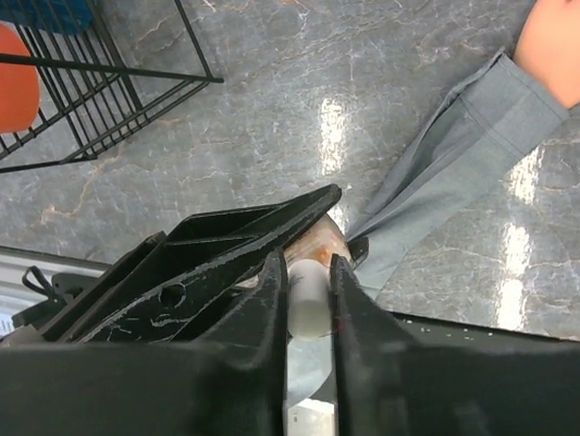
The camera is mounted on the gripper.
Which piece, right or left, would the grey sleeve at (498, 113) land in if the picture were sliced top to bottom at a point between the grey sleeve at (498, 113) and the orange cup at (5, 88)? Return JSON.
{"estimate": "right"}
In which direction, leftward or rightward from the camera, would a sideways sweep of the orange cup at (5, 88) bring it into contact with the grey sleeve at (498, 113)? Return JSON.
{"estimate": "rightward"}
